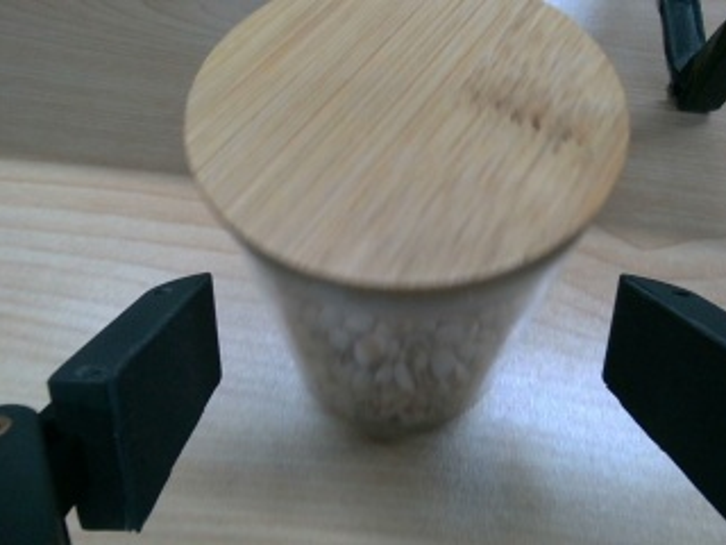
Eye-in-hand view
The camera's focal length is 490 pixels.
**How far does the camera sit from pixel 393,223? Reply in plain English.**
About 9.0 centimeters from the camera.

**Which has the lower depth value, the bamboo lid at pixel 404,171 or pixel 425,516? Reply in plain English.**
The bamboo lid at pixel 404,171, I think.

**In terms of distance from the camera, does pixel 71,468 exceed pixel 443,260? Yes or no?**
No

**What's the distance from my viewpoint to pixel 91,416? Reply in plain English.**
It's about 6.5 centimeters away.

